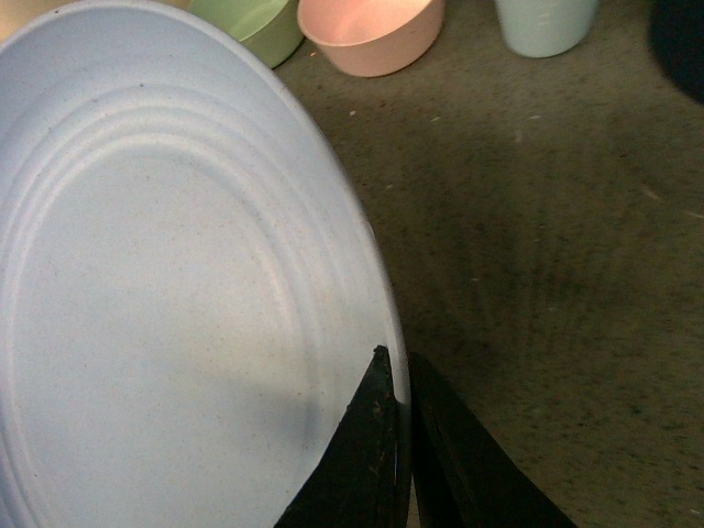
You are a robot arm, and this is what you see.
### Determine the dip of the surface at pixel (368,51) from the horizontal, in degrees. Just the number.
82

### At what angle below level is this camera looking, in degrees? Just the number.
56

